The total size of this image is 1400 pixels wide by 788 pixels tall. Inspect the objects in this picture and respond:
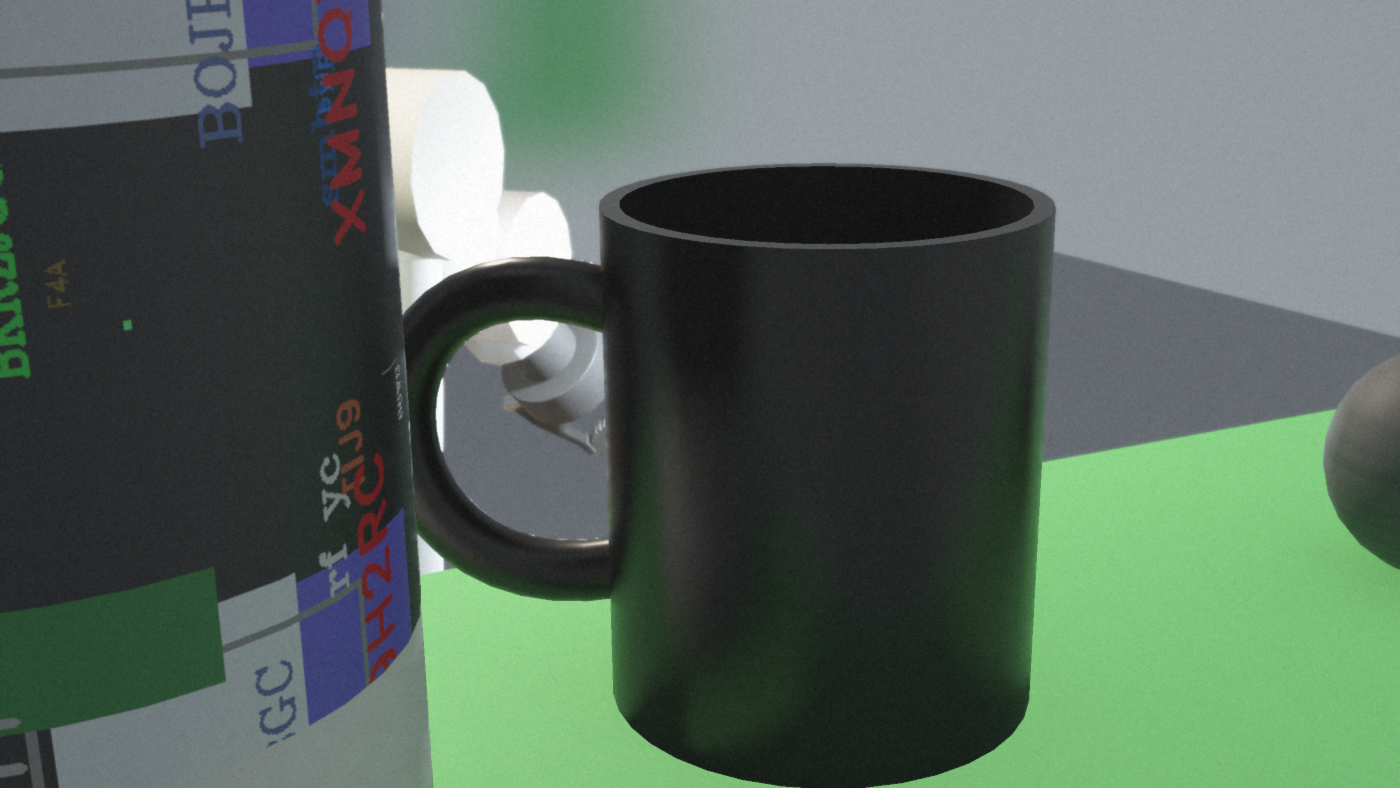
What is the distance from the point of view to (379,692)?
0.183 m

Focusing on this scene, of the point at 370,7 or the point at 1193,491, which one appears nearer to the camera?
the point at 370,7

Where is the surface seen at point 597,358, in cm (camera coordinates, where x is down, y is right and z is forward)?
(-2.7, -7.8, 124.4)

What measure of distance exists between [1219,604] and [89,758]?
20.3cm

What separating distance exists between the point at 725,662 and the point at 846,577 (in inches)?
0.88

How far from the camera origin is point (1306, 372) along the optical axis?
16.437ft

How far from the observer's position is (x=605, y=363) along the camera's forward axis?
0.801 feet

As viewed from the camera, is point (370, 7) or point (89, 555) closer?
point (89, 555)

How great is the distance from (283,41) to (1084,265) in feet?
21.204

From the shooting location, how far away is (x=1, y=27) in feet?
0.447

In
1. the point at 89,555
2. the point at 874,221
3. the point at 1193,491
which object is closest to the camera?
the point at 89,555

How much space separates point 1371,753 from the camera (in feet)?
0.796

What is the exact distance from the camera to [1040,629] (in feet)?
0.931

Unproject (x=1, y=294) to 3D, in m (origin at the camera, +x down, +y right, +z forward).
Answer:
(-0.009, -0.060, 0.142)

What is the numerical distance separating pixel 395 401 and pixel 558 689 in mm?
94

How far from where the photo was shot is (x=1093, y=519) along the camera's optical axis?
1.088ft

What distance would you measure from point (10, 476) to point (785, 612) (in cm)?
11.2

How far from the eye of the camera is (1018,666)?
9.72 inches

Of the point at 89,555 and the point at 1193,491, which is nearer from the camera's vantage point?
the point at 89,555

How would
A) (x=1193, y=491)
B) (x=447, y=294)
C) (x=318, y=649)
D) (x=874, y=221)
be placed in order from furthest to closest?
1. (x=1193, y=491)
2. (x=874, y=221)
3. (x=447, y=294)
4. (x=318, y=649)

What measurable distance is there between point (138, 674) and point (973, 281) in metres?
0.116

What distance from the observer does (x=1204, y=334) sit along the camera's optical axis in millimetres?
5435

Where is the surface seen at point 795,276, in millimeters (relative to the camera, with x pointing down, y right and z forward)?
(-15, 12, 213)
